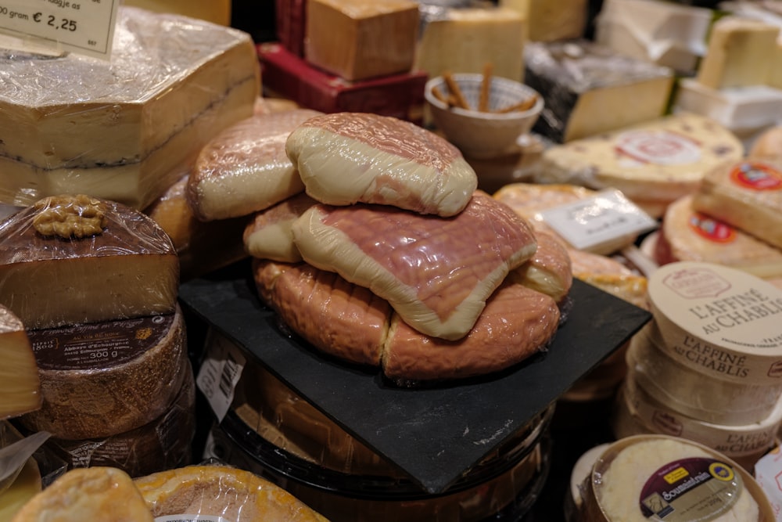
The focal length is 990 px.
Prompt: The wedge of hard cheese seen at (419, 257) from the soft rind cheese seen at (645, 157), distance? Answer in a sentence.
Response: The distance is about 55.4 cm.

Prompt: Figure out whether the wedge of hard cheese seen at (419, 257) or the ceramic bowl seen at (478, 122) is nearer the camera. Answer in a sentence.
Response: The wedge of hard cheese is nearer the lens.

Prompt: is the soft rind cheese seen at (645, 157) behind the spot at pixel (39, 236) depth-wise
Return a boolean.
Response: True

